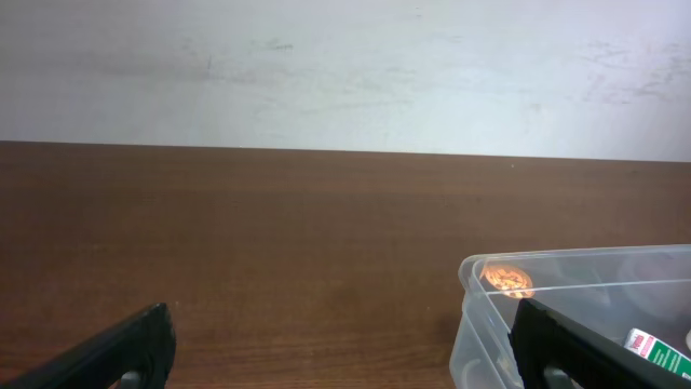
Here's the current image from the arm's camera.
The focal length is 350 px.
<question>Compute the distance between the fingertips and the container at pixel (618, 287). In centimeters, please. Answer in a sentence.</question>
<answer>The container is 28 cm away.</answer>
